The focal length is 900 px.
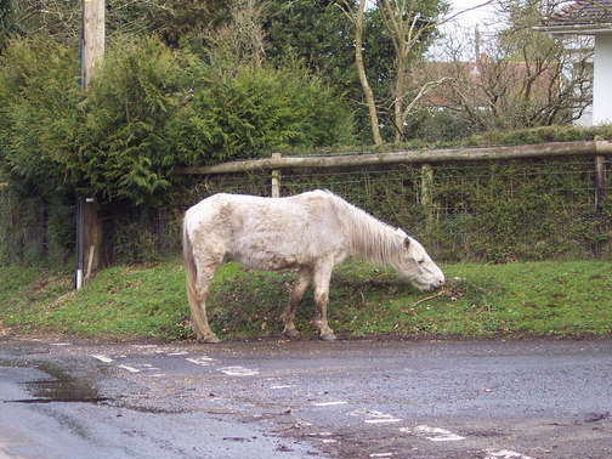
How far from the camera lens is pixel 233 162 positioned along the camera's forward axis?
1728 centimetres

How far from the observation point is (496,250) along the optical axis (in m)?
15.0

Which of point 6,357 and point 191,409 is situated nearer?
point 191,409

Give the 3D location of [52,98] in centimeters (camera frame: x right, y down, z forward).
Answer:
(-495, -255, 1779)

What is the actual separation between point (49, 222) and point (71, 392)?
1197 cm

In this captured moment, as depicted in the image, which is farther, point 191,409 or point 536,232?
point 536,232

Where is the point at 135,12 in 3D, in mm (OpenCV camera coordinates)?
(-5208, -6616, 27813)

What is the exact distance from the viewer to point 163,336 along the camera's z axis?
13.8 m

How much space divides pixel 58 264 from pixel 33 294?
1377mm

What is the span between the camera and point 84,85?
1776cm

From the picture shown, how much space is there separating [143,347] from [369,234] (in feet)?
12.1

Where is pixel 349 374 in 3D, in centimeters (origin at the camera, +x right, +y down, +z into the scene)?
(46, 154, 952)

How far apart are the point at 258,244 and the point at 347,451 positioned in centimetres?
696

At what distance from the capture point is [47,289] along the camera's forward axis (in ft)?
61.4

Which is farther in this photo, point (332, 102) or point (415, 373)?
point (332, 102)

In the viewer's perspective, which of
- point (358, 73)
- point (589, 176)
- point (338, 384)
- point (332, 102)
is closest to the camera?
point (338, 384)

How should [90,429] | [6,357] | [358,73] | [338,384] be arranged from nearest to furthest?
[90,429]
[338,384]
[6,357]
[358,73]

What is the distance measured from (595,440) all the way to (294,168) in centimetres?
1090

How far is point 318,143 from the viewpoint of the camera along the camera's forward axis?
19301mm

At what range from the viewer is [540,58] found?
89.4 feet

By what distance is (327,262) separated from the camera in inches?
518

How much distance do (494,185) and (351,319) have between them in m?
3.64

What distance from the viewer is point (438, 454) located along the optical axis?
623 cm
